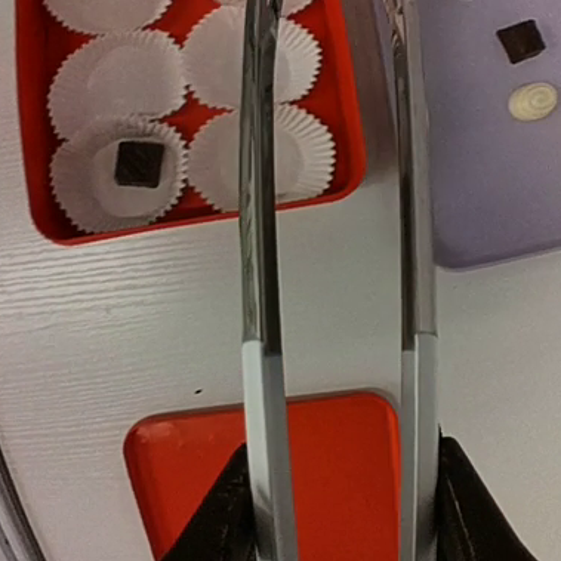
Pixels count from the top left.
Input: Of the left or right border of the picture, which does the red box located at column 46, row 43 sit nearer to?
Output: left
Input: Which side should I shove the red box located at column 46, row 43 from, right or left, so it slides out of the frame across the more distant side edge?
Output: left
